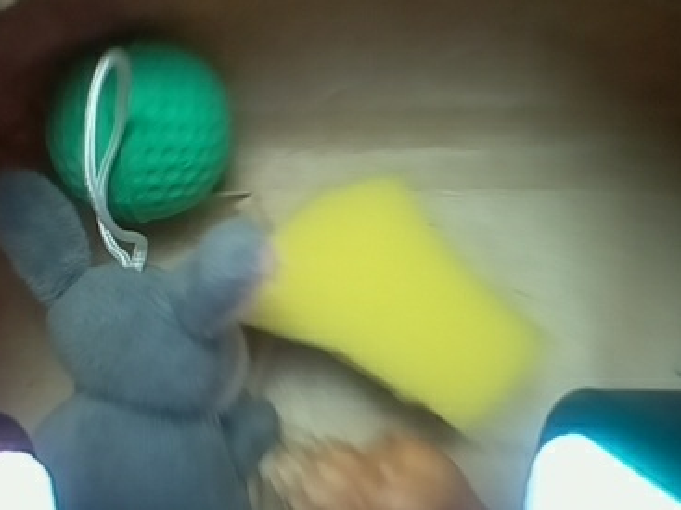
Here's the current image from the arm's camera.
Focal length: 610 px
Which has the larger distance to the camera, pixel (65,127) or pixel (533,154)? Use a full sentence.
In this photo, of pixel (65,127) and pixel (533,154), the more distant one is pixel (533,154).
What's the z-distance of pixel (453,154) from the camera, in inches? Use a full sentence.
In camera coordinates, pixel (453,154) has a depth of 6.2 inches.
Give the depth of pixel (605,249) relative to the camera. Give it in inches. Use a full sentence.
The estimated depth of pixel (605,249) from the camera is 6.1 inches.
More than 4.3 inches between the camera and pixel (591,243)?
yes
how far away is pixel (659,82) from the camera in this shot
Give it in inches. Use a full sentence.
From the viewpoint of this photo, pixel (659,82) is 6.1 inches away.
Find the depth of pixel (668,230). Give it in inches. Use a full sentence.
In this image, the depth of pixel (668,230) is roughly 6.2 inches.
